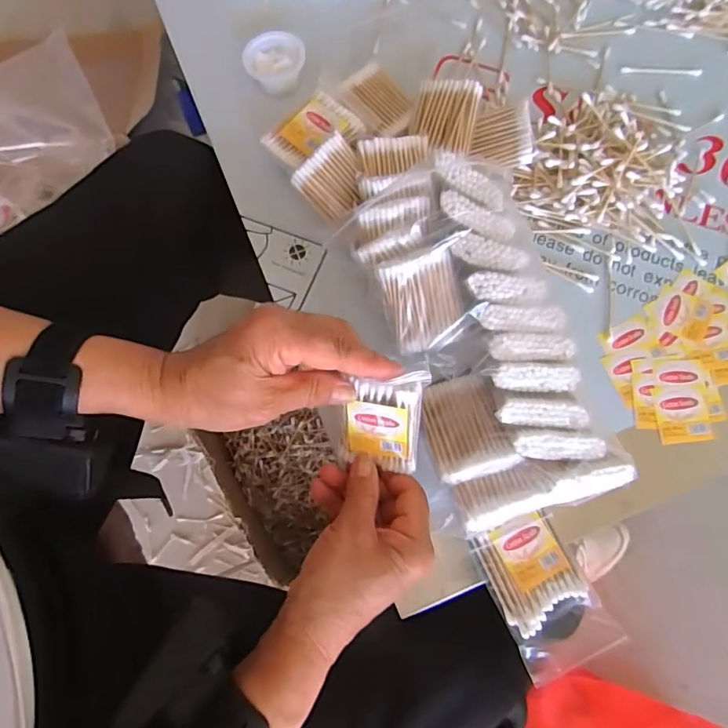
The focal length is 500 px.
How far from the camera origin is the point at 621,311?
0.408m

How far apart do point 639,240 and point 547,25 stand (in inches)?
9.25

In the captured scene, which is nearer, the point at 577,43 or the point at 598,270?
the point at 598,270

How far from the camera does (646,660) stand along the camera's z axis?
0.748m

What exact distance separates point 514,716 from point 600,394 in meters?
0.253

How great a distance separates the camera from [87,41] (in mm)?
1071

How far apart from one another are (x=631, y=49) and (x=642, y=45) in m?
0.012

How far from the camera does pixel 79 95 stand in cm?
90.4

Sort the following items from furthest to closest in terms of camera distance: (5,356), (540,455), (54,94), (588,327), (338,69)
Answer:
(54,94) → (338,69) → (588,327) → (540,455) → (5,356)

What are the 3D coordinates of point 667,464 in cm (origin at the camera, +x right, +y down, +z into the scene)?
(22.7, 7.5, 37.3)

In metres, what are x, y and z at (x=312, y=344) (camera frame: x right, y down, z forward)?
(-0.029, -0.011, 0.281)

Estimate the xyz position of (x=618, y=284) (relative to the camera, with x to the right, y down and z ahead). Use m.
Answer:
(0.210, -0.066, 0.413)

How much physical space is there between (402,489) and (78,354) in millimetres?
209

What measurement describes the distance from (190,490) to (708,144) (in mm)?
802

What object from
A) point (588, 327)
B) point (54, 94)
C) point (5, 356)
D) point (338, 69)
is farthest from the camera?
point (54, 94)

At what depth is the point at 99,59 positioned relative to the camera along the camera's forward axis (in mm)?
1079

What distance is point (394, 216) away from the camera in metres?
0.370

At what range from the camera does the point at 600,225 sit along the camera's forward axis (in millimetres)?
417

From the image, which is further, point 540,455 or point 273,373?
point 540,455

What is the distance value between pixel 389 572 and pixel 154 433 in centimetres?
66.0

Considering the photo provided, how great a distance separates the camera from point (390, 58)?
46.4 centimetres

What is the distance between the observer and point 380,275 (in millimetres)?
359

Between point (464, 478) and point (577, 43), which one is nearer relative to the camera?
point (464, 478)
